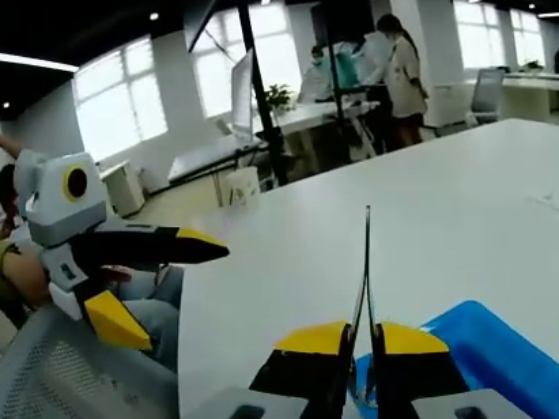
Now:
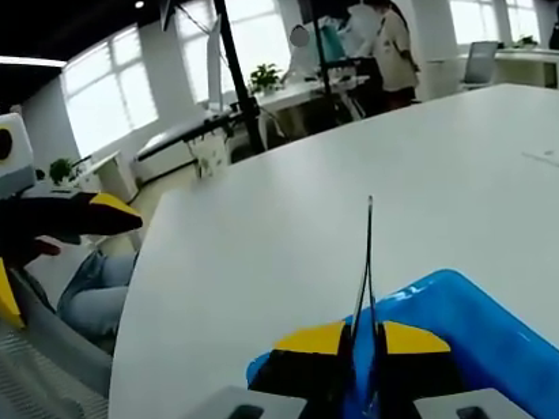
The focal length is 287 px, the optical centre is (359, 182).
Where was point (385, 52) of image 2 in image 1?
[396, 79]
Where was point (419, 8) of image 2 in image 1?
[428, 33]
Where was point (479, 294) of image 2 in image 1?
[490, 317]
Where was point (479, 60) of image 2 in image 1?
[486, 88]
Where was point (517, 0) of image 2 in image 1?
[523, 24]
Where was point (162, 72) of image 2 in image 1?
[173, 85]
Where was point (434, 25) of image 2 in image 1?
[442, 50]
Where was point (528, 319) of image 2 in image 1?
[523, 335]
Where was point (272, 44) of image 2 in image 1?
[284, 64]
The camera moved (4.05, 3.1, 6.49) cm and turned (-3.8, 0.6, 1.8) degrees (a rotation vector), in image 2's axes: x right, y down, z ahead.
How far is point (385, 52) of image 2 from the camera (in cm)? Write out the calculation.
Match in image 1: (396, 79)
Lens distortion: too large to triangulate
Depth by eye ≈ 201.6 cm
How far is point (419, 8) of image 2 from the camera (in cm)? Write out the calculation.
Match in image 1: (428, 33)
Lens distortion: too large to triangulate
Depth by eye ≈ 318.6 cm
